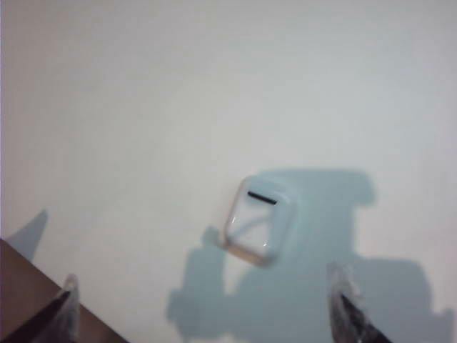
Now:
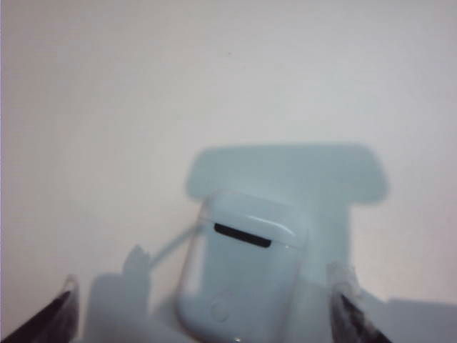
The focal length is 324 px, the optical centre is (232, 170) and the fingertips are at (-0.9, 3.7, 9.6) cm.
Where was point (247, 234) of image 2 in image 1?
[264, 197]
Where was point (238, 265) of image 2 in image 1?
[259, 212]
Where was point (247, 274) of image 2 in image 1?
[263, 216]
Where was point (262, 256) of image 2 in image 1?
[271, 208]
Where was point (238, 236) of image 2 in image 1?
[260, 198]
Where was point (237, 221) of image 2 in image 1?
[259, 191]
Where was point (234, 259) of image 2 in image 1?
[257, 209]
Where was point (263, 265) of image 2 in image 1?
[272, 213]
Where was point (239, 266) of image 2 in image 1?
[259, 212]
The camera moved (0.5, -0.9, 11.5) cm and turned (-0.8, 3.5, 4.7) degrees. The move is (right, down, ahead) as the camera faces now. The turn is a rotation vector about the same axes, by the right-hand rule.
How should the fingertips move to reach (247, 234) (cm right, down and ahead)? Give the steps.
In image 1: (264, 197)
Lens distortion: small
Corrected for the turn = (264, 197) rotated by (0.8, -3.5, -4.7) degrees = (246, 190)
Disparity in y = 190 - 234 = -44 px
Pixels from centre = 190 - 170 = 20 px
Depth = (focal length × move down - pixels from centre × move ahead) / disparity = (324 × (-0.9) - 20 × 11.5) / (-44) = (-291.6 - 230) / (-44) = -521.6 / (-44) = 11.9 cm
Right of the camera = (x - centre x) × depth / focal length = (247 - 232) × 11.9 / 324 = 0.6 cm
Down from the camera = (y - centre y) × depth / focal length = (234 - 170) × 11.9 / 324 = 2.4 cm
Offset = (right, down, depth) - fingertips = (0.6, 2.4, 11.9) - (-0.9, 3.7, 9.6) = (1.5, -1.3, 2.3) cm
Would the fingertips close on that exact spot? no
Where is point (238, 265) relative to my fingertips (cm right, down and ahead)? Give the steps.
In image 1: (259, 212)
Lens distortion: small
Corrected for the turn = (259, 212) rotated by (0.8, -3.5, -4.7) degrees = (242, 206)
Disparity in y = 206 - 265 = -59 px
Pixels from centre = 206 - 170 = 36 px
Depth = (focal length × move down - pixels from centre × move ahead) / disparity = (324 × (-0.9) - 36 × 11.5) / (-59) = (-291.6 - 414) / (-59) = -705.6 / (-59) = 12.0 cm
Right of the camera = (x - centre x) × depth / focal length = (238 - 232) × 12.0 / 324 = 0.2 cm
Down from the camera = (y - centre y) × depth / focal length = (265 - 170) × 12.0 / 324 = 3.5 cm
Offset = (right, down, depth) - fingertips = (0.2, 3.5, 12.0) - (-0.9, 3.7, 9.6) = (1.1, -0.2, 2.4) cm
Would the fingertips close on that exact spot? no
